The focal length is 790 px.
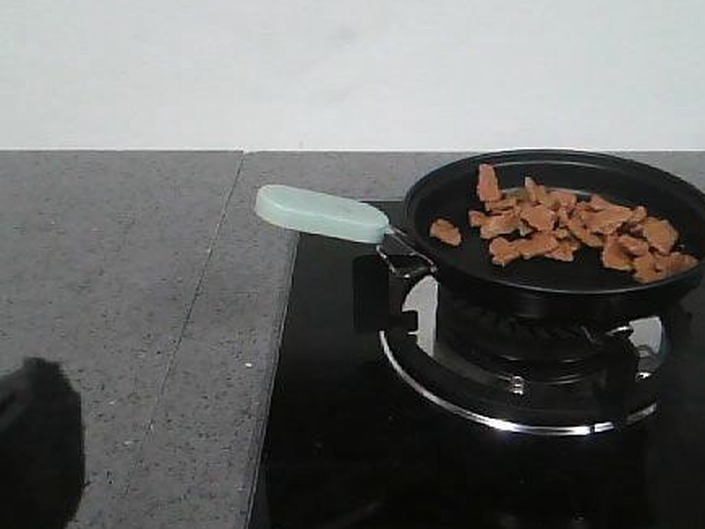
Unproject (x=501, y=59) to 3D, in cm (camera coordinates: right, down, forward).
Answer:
(12.4, -17.1, 65.6)

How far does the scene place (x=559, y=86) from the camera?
66.8 cm

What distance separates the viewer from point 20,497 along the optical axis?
0.086m

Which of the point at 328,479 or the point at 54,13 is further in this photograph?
the point at 54,13

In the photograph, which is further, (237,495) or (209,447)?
(209,447)

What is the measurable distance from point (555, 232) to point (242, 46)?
1.140 feet

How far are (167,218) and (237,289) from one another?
0.378 ft

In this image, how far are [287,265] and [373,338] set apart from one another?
106mm

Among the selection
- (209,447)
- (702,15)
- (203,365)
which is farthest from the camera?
(702,15)

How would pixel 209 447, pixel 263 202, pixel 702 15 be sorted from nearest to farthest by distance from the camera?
pixel 263 202, pixel 209 447, pixel 702 15

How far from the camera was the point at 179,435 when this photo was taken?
16.22 inches

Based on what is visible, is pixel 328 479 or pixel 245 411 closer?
pixel 328 479

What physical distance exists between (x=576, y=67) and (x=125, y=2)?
0.370m

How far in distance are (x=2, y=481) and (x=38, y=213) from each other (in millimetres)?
572

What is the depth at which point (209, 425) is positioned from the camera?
417 millimetres

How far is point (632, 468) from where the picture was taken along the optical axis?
1.239 feet

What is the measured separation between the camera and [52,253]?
1.854 ft

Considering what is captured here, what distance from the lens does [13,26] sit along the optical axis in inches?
25.82

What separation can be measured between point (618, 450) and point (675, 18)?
0.401 meters

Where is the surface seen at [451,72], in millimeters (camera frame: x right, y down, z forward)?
(83, -162, 664)

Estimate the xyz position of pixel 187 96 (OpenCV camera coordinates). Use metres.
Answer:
(-0.140, -0.143, 0.684)

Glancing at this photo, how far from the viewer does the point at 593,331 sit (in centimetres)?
37.4

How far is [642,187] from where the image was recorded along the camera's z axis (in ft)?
1.500
